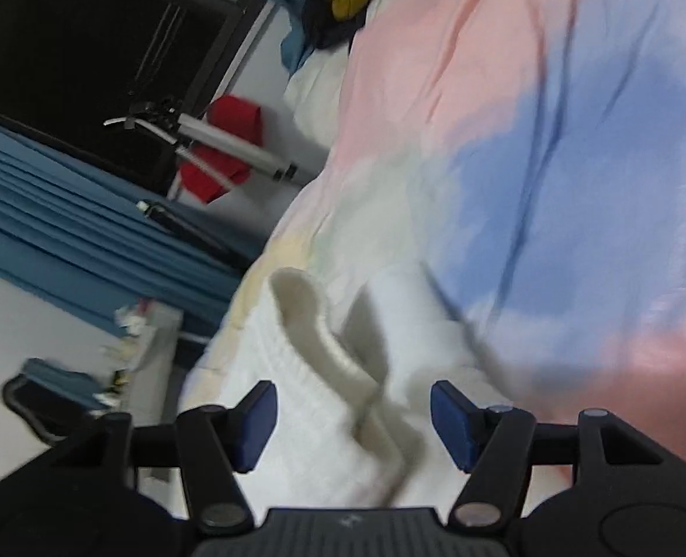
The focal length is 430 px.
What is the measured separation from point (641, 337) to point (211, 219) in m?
1.879

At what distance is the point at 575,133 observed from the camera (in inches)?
9.52

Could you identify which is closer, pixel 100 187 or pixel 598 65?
pixel 598 65

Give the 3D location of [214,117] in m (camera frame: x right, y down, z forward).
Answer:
(-0.482, -0.602, 1.502)

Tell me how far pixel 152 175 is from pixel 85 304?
831mm

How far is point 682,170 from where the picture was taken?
0.174 meters

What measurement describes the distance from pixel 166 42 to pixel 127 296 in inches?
50.14

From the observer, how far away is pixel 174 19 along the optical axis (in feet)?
4.819

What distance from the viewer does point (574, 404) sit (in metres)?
0.185

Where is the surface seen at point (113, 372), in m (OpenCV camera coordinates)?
(-1.104, 0.443, 1.854)

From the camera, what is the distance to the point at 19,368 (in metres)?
1.709

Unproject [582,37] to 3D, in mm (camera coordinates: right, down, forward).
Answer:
(177, -181, 251)

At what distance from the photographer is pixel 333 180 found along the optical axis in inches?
21.15

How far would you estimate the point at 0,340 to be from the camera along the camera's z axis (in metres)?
1.726

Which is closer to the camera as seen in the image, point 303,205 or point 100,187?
point 303,205

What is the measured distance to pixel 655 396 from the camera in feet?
0.492

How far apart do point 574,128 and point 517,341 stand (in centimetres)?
14.4

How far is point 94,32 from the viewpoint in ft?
4.707

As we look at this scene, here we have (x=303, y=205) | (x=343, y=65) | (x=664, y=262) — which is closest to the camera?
(x=664, y=262)

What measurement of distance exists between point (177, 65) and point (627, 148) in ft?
6.046

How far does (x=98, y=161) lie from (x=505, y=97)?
1989 millimetres

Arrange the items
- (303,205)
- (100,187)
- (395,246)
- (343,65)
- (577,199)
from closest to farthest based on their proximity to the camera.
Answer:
(577,199), (395,246), (303,205), (343,65), (100,187)
